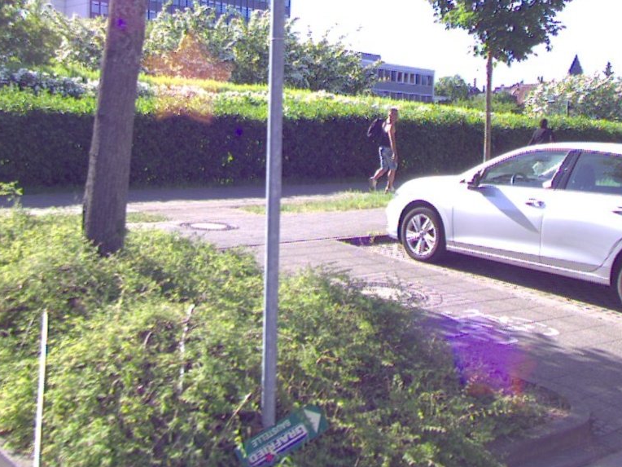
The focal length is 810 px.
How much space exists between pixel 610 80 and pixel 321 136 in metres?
51.8

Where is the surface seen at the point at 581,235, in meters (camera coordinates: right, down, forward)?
(2.51, 0.00, 7.71)

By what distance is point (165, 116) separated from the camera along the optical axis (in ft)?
49.1

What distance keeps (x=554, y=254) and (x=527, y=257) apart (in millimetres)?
321

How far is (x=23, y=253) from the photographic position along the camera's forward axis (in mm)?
5082

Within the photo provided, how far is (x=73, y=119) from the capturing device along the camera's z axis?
13.7m

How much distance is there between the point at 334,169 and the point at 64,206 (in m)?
8.32

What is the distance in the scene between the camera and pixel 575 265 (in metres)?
7.80

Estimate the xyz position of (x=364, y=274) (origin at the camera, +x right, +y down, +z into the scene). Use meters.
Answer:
(0.51, 0.37, 7.95)

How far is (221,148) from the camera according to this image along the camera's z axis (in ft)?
52.5

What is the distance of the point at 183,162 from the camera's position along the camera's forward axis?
50.0 ft

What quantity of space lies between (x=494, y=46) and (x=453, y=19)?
0.94 meters

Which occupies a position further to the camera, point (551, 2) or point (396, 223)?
point (551, 2)

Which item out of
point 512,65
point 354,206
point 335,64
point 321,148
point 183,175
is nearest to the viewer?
point 354,206

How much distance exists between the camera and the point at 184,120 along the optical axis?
15.2 meters

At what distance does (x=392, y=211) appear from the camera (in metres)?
9.62

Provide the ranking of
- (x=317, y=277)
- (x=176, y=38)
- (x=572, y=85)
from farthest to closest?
1. (x=572, y=85)
2. (x=176, y=38)
3. (x=317, y=277)

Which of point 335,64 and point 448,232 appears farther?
point 335,64

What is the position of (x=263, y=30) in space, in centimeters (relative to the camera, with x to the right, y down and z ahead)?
(-225, -921, 3755)

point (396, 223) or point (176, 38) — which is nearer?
point (396, 223)

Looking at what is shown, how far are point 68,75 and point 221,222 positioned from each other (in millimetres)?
12605

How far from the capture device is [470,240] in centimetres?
869

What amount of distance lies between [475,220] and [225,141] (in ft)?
27.5
